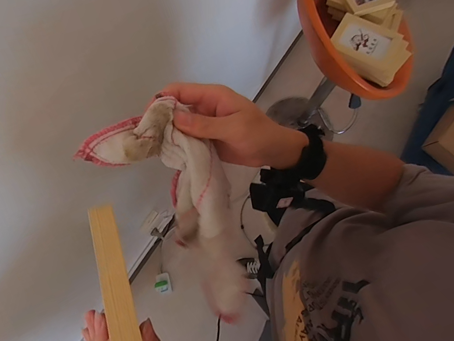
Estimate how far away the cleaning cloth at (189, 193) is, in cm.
24.9
